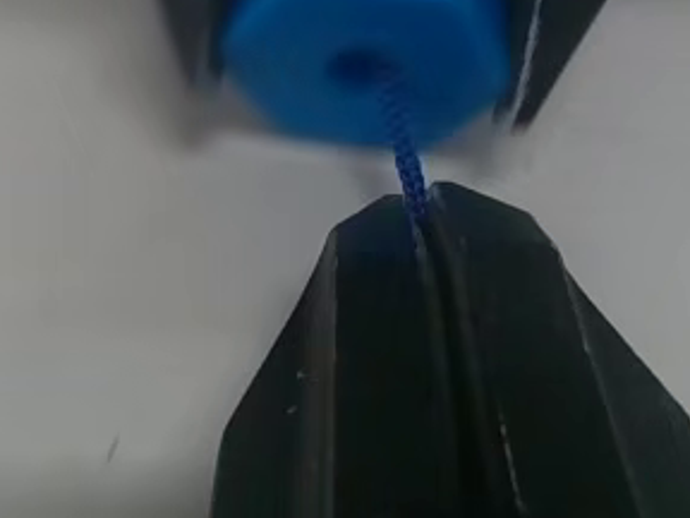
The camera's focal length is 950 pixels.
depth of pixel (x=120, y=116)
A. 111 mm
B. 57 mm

A

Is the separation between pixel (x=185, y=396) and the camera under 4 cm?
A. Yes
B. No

B

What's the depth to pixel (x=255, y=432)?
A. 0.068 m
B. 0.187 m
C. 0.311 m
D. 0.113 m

A

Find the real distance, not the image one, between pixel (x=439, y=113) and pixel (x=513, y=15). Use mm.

13 mm.

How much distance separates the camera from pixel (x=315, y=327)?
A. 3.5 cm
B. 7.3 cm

B

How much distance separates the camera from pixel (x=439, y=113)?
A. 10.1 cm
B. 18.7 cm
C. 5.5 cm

A

